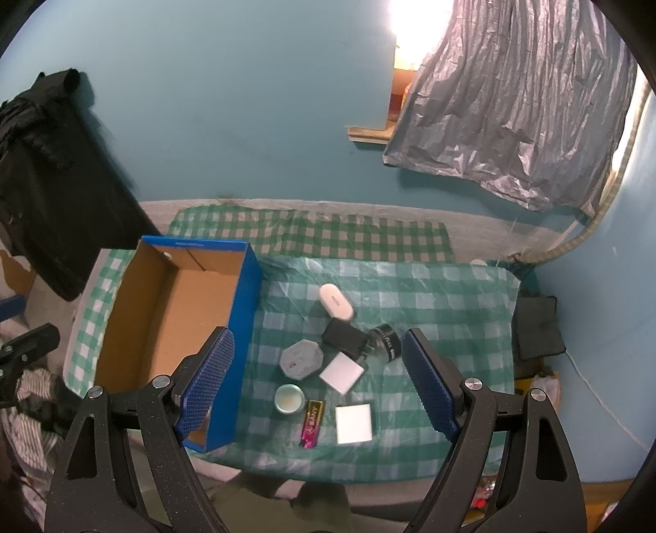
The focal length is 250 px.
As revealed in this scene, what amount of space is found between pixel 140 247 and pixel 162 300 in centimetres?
12.1

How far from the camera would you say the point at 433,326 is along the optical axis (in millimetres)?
402

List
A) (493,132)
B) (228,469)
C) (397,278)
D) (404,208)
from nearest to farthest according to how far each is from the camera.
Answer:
(228,469), (397,278), (493,132), (404,208)

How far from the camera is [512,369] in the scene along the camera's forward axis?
13.21 inches

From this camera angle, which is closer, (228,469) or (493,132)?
(228,469)

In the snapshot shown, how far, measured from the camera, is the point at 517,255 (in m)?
1.019

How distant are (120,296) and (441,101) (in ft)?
2.656

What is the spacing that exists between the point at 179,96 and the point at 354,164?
0.604 meters

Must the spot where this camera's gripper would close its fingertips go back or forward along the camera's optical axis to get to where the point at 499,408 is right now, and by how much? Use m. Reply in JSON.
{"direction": "back", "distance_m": 0.071}

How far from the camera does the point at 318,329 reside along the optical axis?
0.414 meters

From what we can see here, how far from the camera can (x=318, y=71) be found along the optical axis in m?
0.500

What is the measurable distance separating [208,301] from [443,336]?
0.431 metres

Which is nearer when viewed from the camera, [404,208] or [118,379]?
[118,379]

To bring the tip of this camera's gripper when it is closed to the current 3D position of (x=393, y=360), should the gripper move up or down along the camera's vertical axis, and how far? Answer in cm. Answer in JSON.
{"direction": "down", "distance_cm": 11.8}

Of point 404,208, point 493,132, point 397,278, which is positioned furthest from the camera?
point 404,208

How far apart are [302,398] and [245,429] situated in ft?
0.422

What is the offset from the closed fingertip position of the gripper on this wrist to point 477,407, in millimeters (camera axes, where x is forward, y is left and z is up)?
(-70, -49, -9)

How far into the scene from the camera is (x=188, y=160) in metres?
0.790

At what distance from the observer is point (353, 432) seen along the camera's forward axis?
303mm

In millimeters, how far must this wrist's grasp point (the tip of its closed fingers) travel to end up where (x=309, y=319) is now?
300

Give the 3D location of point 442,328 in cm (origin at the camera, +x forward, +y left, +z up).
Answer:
(39.9, -22.0, -11.2)

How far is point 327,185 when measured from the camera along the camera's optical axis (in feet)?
2.829

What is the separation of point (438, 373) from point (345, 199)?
883 mm

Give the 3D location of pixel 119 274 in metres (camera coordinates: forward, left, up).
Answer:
(0.481, 0.485, -0.021)

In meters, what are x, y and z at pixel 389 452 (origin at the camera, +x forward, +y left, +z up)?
(0.301, -0.111, -0.290)

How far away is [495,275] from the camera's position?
0.430 m

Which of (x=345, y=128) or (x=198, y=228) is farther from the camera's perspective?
(x=198, y=228)
